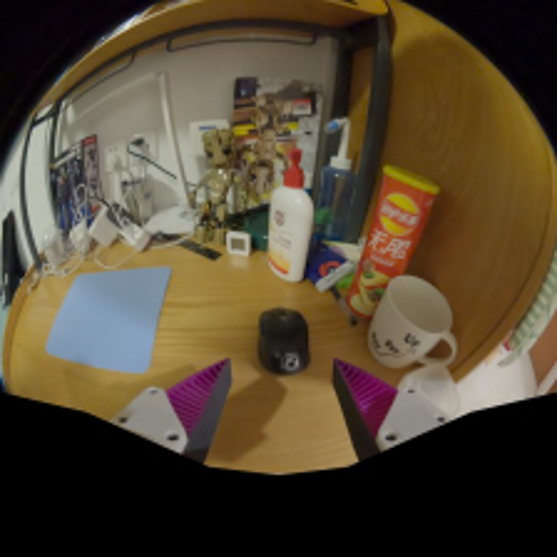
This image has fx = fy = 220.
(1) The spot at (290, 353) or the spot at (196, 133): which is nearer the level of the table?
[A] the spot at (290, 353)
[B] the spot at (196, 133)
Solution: A
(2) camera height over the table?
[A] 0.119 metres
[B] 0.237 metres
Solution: B
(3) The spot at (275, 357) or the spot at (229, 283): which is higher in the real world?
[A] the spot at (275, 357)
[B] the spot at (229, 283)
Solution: A
